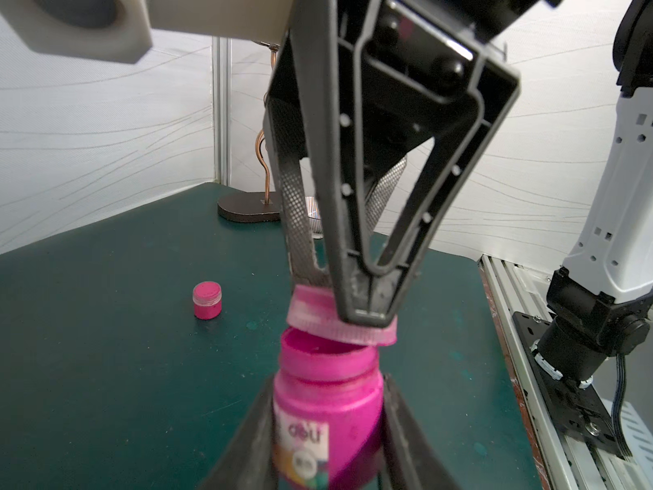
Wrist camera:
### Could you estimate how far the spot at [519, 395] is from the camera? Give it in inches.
I'd say 13.5 in.

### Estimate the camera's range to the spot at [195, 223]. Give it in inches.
21.8 in or so.

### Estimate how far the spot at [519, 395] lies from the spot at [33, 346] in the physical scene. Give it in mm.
It comes to 553 mm.

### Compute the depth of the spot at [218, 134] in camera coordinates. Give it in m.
Somewhere near 0.739 m.

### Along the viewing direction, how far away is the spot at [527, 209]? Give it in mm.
Estimated at 590 mm.

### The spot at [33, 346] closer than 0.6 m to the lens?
Yes

